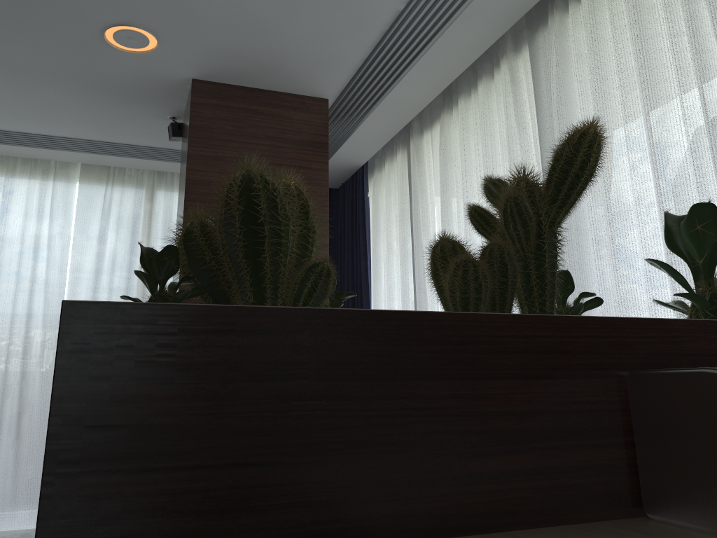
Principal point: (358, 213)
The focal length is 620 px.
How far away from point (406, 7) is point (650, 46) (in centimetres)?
106

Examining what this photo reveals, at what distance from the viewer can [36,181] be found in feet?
15.1

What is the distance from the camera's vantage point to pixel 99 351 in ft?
1.64

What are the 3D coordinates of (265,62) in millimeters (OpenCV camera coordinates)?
(-494, -799, 3272)

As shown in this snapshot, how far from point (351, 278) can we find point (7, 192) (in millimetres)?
2590

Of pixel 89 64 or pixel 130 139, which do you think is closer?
pixel 89 64

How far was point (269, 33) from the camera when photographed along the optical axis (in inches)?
118

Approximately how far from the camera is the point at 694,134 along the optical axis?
6.68 ft

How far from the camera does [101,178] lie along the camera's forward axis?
4.77 metres

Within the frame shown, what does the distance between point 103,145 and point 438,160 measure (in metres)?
2.33

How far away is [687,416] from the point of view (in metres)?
0.59

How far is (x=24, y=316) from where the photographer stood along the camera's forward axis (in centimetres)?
433

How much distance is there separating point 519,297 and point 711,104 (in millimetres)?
1607

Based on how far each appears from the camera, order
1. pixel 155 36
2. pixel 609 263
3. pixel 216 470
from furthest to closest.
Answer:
pixel 155 36, pixel 609 263, pixel 216 470

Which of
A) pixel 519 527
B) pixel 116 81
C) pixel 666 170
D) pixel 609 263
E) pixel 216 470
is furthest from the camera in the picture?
pixel 116 81

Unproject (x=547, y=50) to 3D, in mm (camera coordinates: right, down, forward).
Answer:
(871, -749, 2845)

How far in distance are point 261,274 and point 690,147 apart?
6.18 ft

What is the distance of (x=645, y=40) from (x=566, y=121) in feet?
1.55

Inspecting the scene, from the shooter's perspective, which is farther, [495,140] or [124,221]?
[124,221]

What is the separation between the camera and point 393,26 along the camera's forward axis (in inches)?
116

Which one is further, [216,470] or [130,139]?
[130,139]

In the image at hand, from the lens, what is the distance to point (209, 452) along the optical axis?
0.51 metres

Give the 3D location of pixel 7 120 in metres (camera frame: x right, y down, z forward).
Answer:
(-2.23, -0.59, 3.92)
